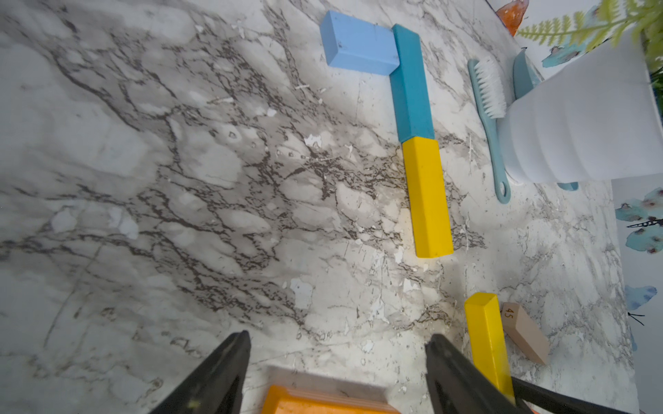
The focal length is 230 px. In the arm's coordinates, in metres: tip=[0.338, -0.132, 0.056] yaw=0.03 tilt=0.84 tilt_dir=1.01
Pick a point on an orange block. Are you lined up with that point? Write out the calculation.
Orange block: pixel (322, 401)
Spot straight below the gripper: (293, 320)
Offset right in the image ≈ 0.013 m
Offset up in the image ≈ -0.036 m
Image right, in the arm's axes = (cos(yaw), sin(yaw)) = (cos(0.03), sin(0.03)) = (1.000, 0.030)
Image up, in the arm's axes = (-sin(yaw), cos(yaw)) = (-0.030, 1.000)
Move = offset right × image right + offset up × image up = 0.013 × (1.000, 0.030) + (-0.036) × (-0.030, 1.000) = (0.014, -0.036) m
Target = tip + move = (0.338, -0.132) + (0.014, -0.036) = (0.352, -0.168) m
Distance to move = √(0.014² + (-0.036)²) = 0.039 m
Lined up (within 0.02 m)? 0.039 ≥ 0.02, so no
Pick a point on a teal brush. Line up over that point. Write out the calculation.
Teal brush: pixel (489, 107)
Spot straight below the gripper: (293, 320)
Offset right in the image ≈ 0.221 m
Offset up in the image ≈ 0.190 m
Image right, in the arm's axes = (cos(yaw), sin(yaw)) = (cos(0.03), sin(0.03)) = (1.000, 0.030)
Image up, in the arm's axes = (-sin(yaw), cos(yaw)) = (-0.030, 1.000)
Move = offset right × image right + offset up × image up = 0.221 × (1.000, 0.030) + 0.190 × (-0.030, 1.000) = (0.215, 0.197) m
Target = tip + move = (0.338, -0.132) + (0.215, 0.197) = (0.553, 0.065) m
Distance to move = √(0.215² + 0.197²) = 0.292 m
Lined up before the move (within 0.02 m)? 0.292 ≥ 0.02, so no
